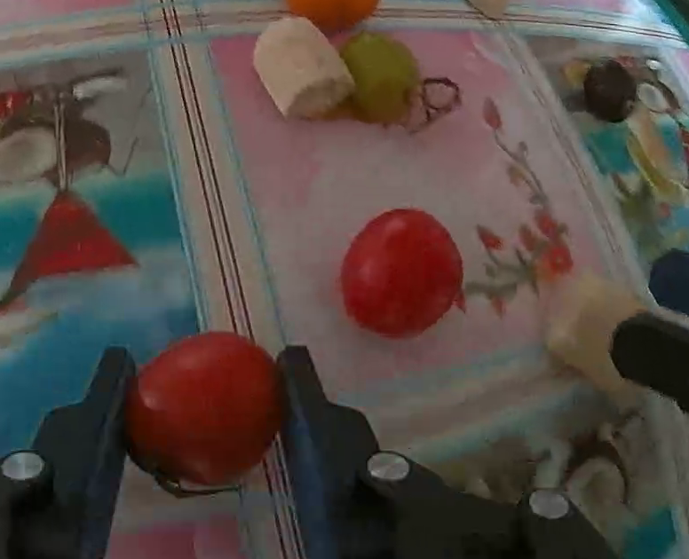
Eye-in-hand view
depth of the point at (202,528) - 11.9 cm
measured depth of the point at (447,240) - 14.0 cm
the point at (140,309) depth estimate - 13.3 cm
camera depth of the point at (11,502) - 6.0 cm
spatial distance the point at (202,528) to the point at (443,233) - 9.4 cm
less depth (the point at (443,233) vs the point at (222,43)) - the point at (443,233)
